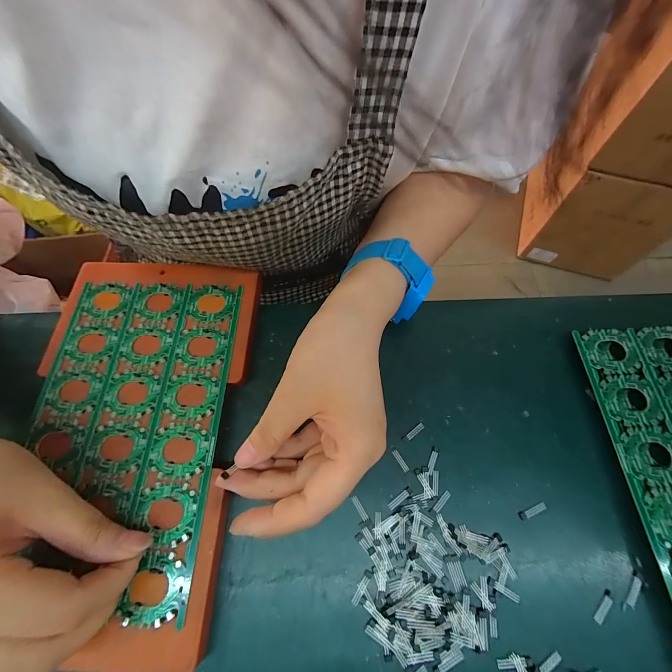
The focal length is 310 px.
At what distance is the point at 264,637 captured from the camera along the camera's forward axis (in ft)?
0.56

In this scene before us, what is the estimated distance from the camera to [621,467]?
7.65 inches

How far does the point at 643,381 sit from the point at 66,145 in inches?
14.59

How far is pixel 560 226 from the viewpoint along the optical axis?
3.227ft

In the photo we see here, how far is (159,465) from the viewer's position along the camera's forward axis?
0.19 m

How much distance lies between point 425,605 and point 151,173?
281 mm

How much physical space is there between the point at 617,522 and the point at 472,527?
84 millimetres

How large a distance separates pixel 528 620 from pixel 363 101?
0.939 ft

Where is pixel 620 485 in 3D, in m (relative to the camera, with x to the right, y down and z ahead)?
(0.173, 0.091, 0.191)

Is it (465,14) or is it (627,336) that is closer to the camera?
(465,14)

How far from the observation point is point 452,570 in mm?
181

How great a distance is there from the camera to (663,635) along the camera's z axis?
166mm

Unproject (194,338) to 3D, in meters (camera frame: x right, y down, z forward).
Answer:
(-0.101, 0.002, 0.224)

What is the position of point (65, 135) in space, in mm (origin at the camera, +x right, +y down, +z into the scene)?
(-135, -100, 157)

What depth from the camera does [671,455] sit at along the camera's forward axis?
0.645 ft

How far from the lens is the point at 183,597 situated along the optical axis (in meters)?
0.17

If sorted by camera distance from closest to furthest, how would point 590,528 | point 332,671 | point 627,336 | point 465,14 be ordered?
point 465,14 < point 332,671 < point 590,528 < point 627,336

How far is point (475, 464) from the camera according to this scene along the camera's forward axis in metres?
0.20

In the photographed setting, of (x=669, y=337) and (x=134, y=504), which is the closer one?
(x=134, y=504)

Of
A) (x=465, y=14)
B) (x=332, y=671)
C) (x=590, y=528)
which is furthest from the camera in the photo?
(x=590, y=528)

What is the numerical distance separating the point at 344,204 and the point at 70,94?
14.5 centimetres

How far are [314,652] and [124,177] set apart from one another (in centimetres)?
27.6
